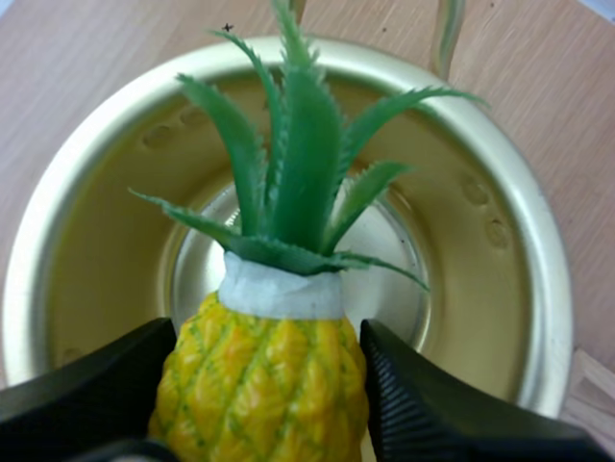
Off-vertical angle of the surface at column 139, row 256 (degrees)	11
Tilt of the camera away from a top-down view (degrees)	8
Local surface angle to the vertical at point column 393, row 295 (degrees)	88
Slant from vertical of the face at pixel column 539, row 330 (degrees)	60
